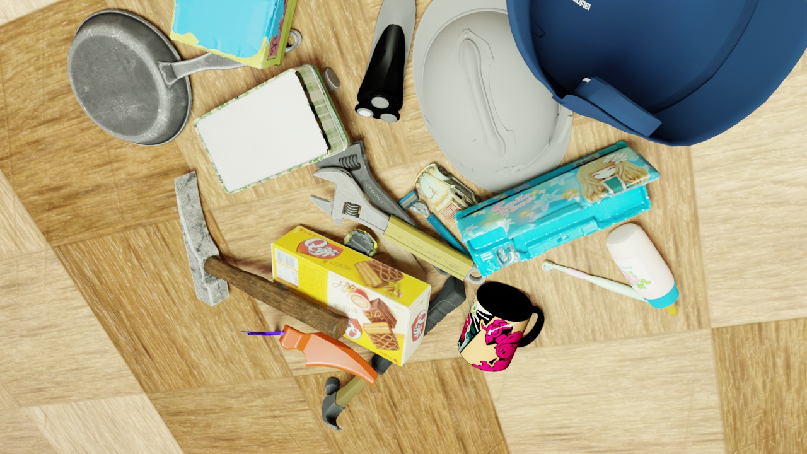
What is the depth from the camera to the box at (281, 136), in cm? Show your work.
Opposite edges: (209, 155), (333, 103)
Actual span across the view ≈ 17.3 cm
Apparent span = sqrt((333 - 209)^2 + (155 - 103)^2) = 134 px
Focal length ≈ 580 px
Depth = focal length * actual span / apparent span = 580 * 17.3 / 134 = 74.9 cm
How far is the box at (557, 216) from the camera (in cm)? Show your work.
Opposite edges: (467, 249), (653, 167)
Actual span across the view ≈ 24.1 cm
Apparent span = sqrt((653 - 467)^2 + (249 - 167)^2) = 203 px
Depth = focal length * actual span / apparent span = 580 * 24.1 / 203 = 68.9 cm
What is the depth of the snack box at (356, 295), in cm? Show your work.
Opposite edges: (270, 253), (423, 330)
Actual span across the view ≈ 24.2 cm
Apparent span = sqrt((423 - 270)^2 + (330 - 253)^2) = 171 px
Depth = focal length * actual span / apparent span = 580 * 24.2 / 171 = 82.1 cm
